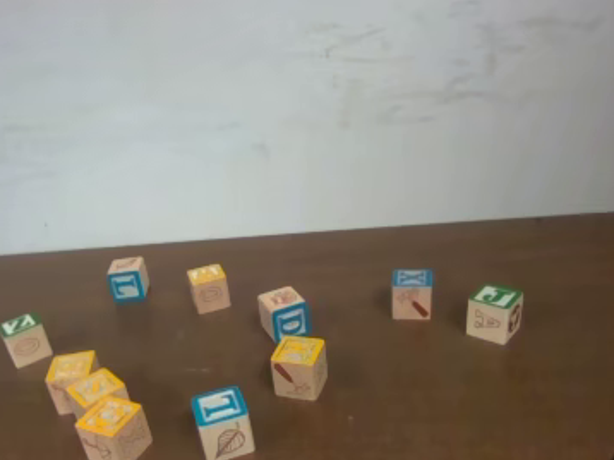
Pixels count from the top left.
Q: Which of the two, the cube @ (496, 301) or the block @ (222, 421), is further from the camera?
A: The cube.
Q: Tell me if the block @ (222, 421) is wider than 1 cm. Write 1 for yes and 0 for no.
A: 1
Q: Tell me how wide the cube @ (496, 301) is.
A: 37 mm.
